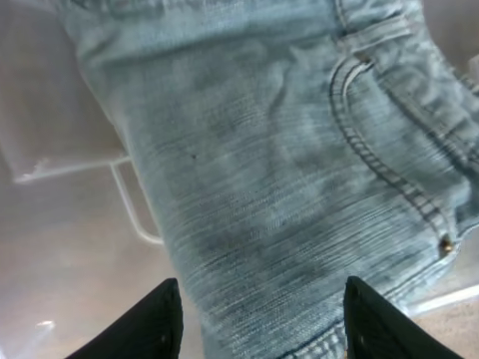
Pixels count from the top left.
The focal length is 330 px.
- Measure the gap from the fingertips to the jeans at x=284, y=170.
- Around 5.5 cm, I'd say.
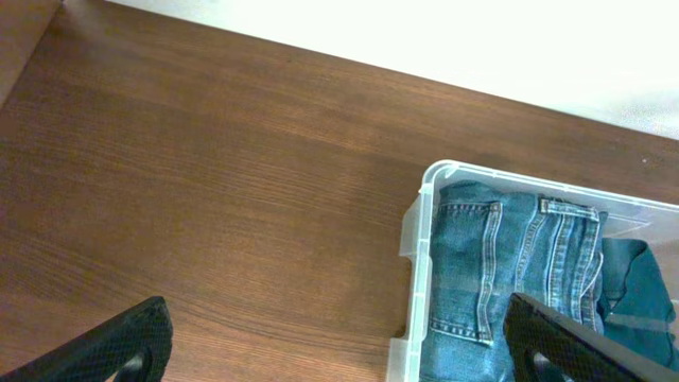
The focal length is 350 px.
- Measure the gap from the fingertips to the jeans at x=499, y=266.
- Around 31.0 cm, I'd say.
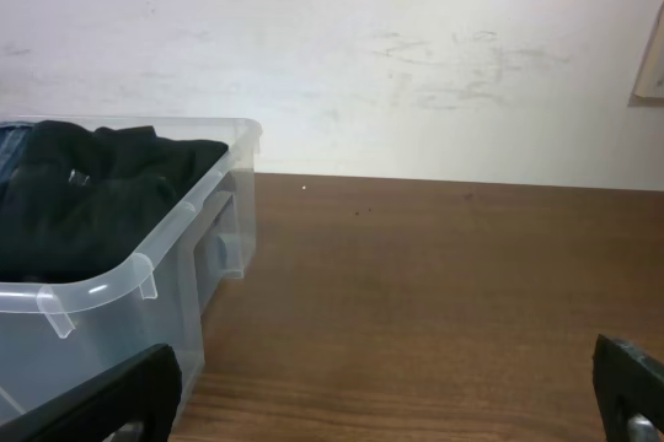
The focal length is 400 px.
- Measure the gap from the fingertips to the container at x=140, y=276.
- Around 14.5 cm, I'd say.
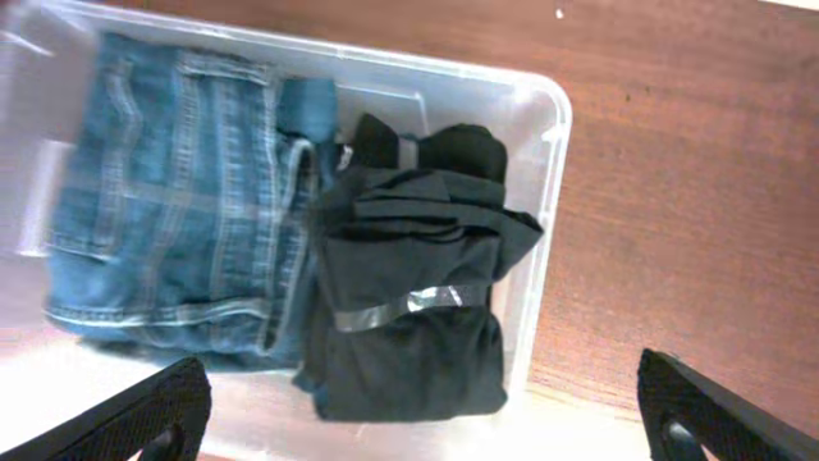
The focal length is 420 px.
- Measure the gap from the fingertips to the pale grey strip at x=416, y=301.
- Around 16.4 cm, I'd say.
